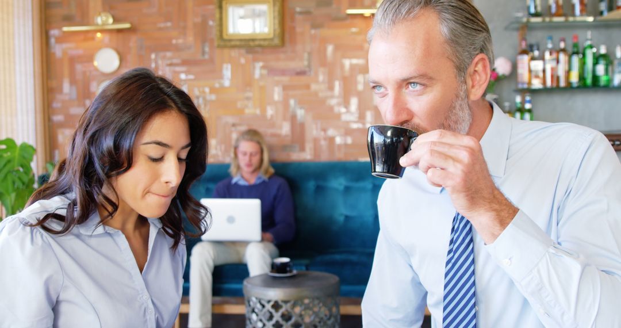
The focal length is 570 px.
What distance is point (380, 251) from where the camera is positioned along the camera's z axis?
4.42ft

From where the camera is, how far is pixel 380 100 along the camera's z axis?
1.16 metres

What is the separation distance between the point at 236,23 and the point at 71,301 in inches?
151

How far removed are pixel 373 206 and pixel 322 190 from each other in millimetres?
423

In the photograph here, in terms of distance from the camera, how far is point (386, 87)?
3.69ft

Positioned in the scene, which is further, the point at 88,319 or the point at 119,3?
the point at 119,3

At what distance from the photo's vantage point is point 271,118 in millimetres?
4859

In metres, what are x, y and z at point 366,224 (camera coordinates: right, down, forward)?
(0.43, 0.47, 4.41)

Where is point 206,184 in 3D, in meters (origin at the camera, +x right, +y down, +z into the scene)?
(-0.83, 0.16, 4.59)

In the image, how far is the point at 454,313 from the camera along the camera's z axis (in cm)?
112

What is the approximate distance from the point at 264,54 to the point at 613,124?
9.25 feet

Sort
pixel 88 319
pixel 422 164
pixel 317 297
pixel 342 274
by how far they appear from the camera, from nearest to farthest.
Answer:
1. pixel 422 164
2. pixel 88 319
3. pixel 317 297
4. pixel 342 274

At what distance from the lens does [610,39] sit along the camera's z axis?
4285mm

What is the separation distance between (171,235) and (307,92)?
336 cm

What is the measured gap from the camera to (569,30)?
14.1ft

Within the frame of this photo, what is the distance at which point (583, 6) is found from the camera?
4211 millimetres

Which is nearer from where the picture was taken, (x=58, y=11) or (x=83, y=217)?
(x=83, y=217)

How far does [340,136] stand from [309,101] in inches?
15.7

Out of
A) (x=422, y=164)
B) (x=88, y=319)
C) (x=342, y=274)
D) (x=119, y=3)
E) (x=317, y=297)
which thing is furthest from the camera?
(x=119, y=3)

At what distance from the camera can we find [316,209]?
4504 millimetres

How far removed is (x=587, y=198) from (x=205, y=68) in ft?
13.8

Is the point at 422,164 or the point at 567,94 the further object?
the point at 567,94

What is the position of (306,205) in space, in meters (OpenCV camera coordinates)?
(-0.03, 0.33, 4.52)
